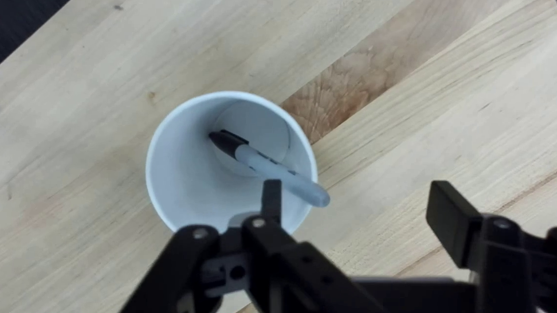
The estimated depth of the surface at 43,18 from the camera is 112 centimeters.
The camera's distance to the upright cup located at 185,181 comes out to 22 centimeters.
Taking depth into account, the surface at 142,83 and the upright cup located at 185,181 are 10 centimeters apart.
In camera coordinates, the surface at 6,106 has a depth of 29 centimeters.
